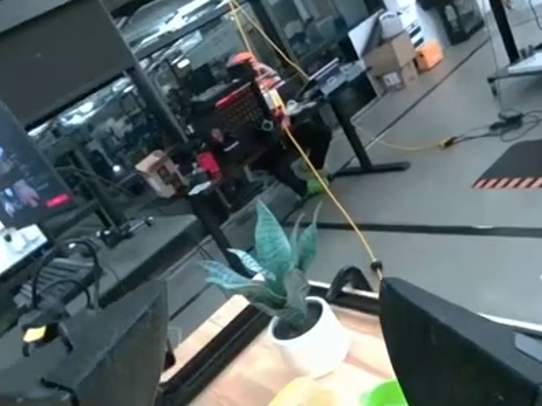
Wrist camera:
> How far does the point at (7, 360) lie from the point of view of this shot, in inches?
47.5 inches
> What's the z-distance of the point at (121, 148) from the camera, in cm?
351.2 centimeters
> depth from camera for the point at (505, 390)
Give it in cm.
6.5 centimeters
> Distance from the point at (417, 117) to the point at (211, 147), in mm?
2429 millimeters
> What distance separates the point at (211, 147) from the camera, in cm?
262.0 centimeters
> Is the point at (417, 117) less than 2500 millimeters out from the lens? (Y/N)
N
